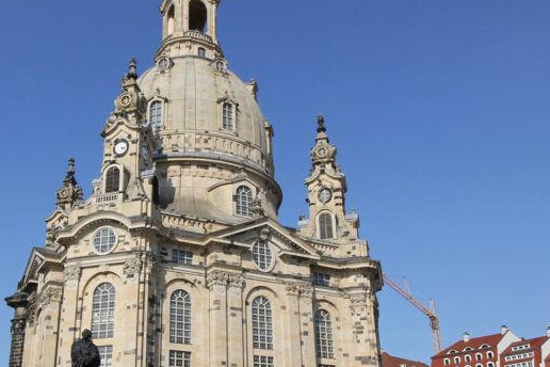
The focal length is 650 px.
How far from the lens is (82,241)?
1713 inches

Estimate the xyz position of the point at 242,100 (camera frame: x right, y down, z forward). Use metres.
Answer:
(-3.39, -7.61, 61.99)

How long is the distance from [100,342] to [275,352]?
12.7 m

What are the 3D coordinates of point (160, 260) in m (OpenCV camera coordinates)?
(-8.16, 5.43, 44.37)

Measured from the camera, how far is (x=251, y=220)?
48.6 m

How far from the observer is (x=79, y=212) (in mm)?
45507

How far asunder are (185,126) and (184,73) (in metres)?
6.11

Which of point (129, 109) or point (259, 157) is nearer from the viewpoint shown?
point (129, 109)

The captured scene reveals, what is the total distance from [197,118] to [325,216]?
46.8ft

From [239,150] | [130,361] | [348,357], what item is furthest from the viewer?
[239,150]

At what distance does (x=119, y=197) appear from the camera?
4535 cm

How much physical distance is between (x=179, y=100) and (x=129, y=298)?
75.4ft

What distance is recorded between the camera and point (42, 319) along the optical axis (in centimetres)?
4481

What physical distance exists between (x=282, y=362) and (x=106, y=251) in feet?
48.7

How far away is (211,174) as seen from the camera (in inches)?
2199

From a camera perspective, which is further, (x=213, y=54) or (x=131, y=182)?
(x=213, y=54)

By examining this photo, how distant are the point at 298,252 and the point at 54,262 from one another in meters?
18.3

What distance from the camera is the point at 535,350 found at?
7731cm

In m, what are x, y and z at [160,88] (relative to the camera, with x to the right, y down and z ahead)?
(-10.82, -8.66, 59.87)

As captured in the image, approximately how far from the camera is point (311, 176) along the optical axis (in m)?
56.9

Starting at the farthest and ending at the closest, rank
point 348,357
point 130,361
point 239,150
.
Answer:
1. point 239,150
2. point 348,357
3. point 130,361

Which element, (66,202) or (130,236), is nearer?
(130,236)

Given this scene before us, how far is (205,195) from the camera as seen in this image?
179 ft
